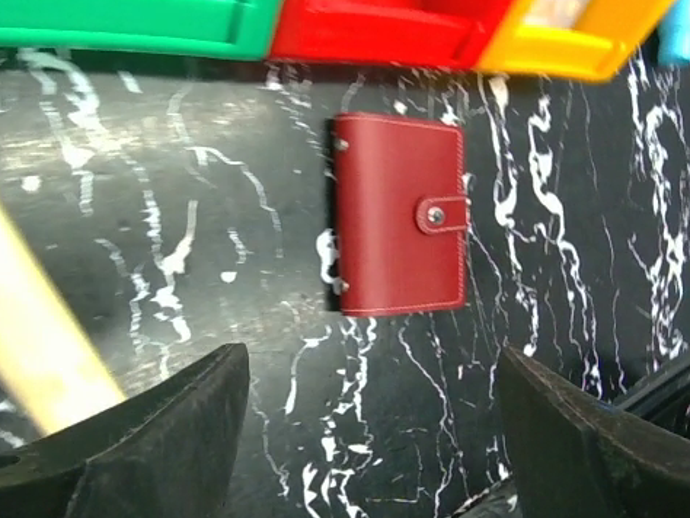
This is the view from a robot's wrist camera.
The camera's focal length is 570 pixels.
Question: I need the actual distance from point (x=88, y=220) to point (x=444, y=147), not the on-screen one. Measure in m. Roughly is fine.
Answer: Close to 0.19 m.

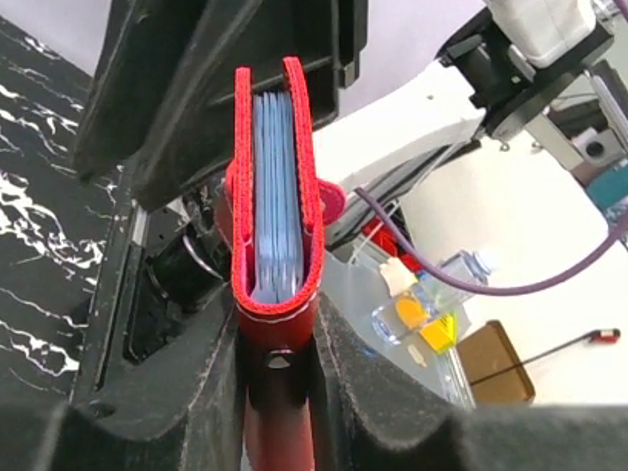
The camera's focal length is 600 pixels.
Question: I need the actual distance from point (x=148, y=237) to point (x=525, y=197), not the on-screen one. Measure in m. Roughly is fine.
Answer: Close to 2.60 m.

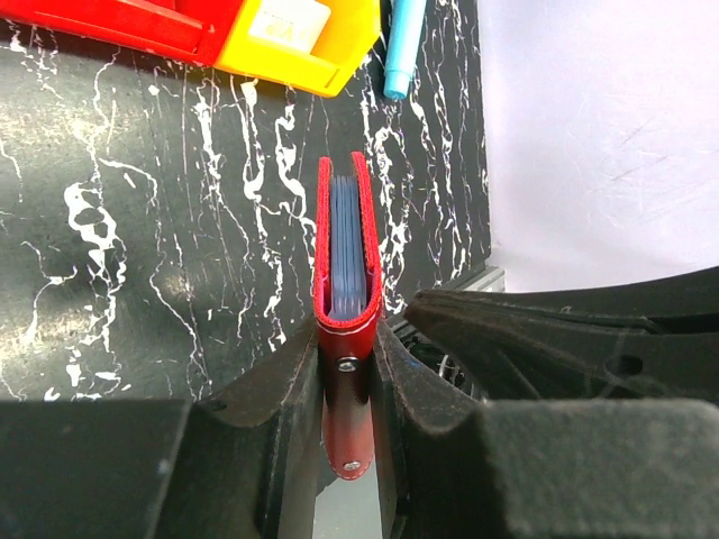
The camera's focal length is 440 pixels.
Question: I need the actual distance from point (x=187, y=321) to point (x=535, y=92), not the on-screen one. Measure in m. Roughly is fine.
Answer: Close to 0.57 m.

